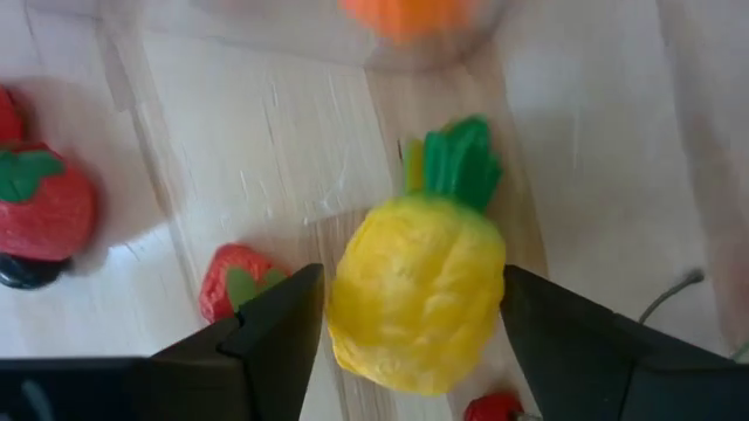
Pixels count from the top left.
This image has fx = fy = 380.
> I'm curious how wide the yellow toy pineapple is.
41 millimeters.
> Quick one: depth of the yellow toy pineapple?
94 millimeters.
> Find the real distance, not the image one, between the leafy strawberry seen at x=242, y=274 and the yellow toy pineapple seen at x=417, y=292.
63 millimeters.
